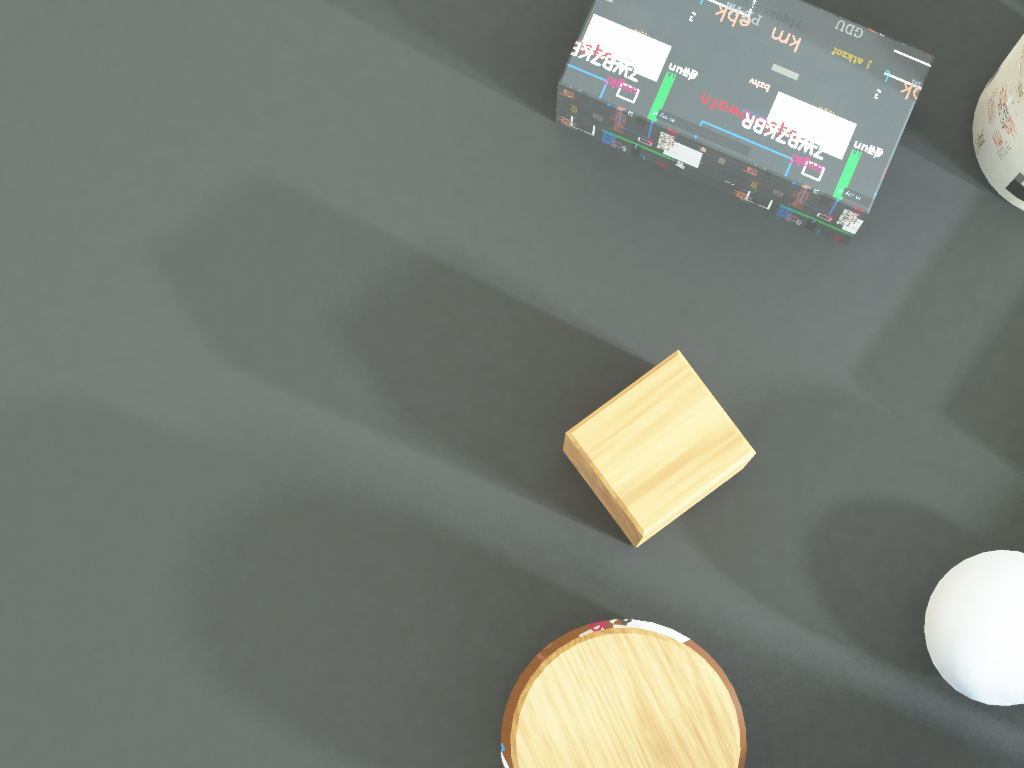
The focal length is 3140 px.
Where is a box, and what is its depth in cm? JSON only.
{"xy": [748, 100], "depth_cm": 112.2}
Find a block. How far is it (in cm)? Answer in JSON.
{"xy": [657, 448], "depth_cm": 111.0}
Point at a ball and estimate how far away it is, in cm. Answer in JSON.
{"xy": [980, 627], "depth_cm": 112.2}
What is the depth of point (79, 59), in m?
1.200
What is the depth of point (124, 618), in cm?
117.7
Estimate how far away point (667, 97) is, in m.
1.122
